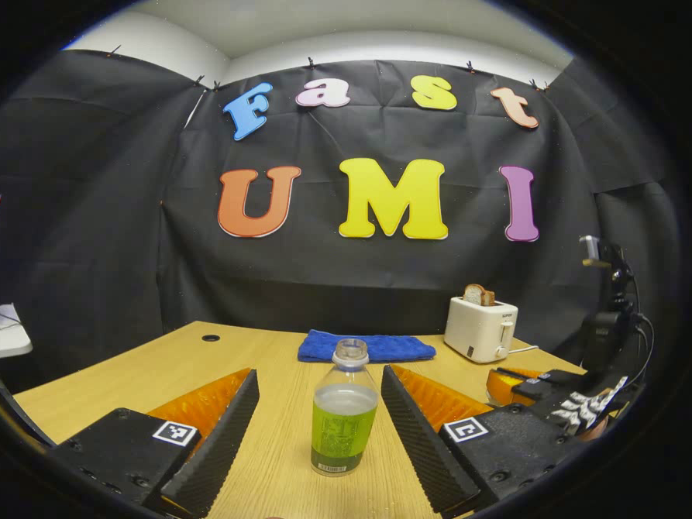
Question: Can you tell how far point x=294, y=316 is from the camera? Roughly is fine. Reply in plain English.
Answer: 686 millimetres from the camera.

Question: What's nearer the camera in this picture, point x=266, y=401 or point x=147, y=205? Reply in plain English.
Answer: Pretty sure it's point x=266, y=401.

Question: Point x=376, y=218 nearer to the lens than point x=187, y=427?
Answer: no

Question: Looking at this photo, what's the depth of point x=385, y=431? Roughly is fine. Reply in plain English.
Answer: Approximately 256 millimetres.

